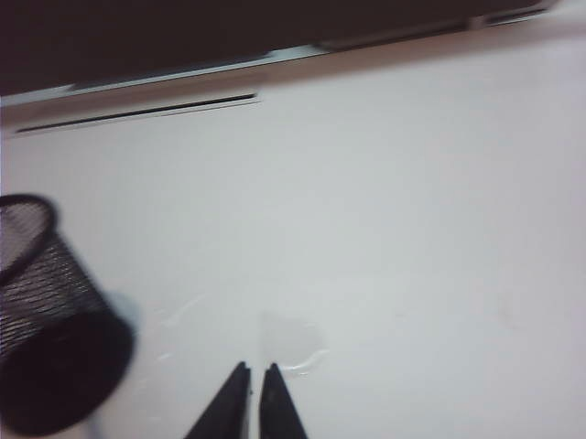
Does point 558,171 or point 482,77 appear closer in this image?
point 558,171

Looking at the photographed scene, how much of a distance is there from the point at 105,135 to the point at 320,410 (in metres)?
0.473

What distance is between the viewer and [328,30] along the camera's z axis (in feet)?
2.061

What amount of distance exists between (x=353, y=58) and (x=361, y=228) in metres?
0.388

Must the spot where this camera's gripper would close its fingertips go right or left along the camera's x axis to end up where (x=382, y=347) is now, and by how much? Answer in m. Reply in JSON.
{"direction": "right", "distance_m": 0.054}

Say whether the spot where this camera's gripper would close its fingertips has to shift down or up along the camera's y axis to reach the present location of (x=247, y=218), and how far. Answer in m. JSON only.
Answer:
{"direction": "up", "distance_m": 0.037}

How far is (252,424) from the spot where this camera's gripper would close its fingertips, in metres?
0.123

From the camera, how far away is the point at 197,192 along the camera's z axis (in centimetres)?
38.8

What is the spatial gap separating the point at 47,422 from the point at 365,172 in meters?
0.282

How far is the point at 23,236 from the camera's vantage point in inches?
9.04

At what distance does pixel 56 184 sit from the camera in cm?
45.4

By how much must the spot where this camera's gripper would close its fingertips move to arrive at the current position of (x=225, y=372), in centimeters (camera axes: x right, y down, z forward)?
(-3.1, 4.7, 13.2)

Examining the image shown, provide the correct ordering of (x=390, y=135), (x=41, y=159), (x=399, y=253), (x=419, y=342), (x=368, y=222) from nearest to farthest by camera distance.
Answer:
(x=419, y=342) < (x=399, y=253) < (x=368, y=222) < (x=390, y=135) < (x=41, y=159)

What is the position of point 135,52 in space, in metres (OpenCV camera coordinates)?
(-0.259, -0.263, 0.664)

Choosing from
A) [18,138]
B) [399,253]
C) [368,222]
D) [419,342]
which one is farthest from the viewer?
[18,138]

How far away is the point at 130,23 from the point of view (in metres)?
0.632

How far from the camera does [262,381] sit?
220 millimetres

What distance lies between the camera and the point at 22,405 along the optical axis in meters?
0.227

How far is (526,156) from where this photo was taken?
0.339 m

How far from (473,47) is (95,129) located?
1.708 ft

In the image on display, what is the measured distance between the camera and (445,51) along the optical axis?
56.5 cm

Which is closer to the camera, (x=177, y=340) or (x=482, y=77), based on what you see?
(x=177, y=340)

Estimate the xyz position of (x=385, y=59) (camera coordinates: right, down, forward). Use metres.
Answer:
(0.122, -0.220, 0.580)

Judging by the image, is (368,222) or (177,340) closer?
(177,340)

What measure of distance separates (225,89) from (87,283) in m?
0.430

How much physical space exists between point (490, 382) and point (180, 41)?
635 mm

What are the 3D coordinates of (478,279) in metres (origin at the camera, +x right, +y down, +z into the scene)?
(0.107, 0.036, 0.248)
